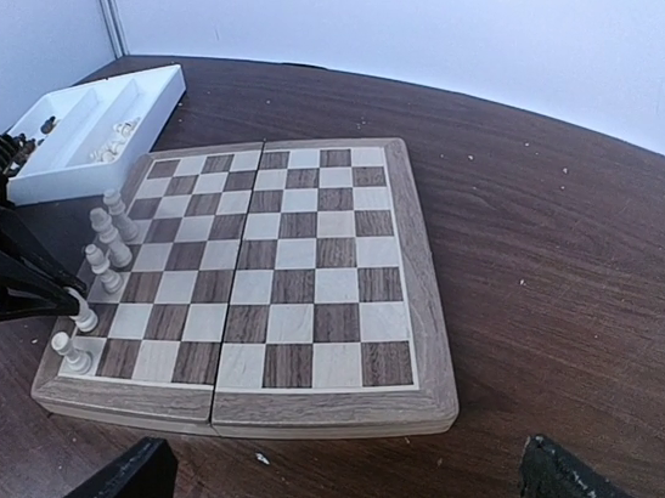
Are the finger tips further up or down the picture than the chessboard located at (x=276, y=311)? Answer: In the picture, the finger tips appear further down.
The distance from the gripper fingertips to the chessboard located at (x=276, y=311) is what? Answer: My estimate: 182 mm.
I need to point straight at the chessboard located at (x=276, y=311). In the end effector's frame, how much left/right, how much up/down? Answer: Move the gripper 43 mm to the left and 60 mm down.
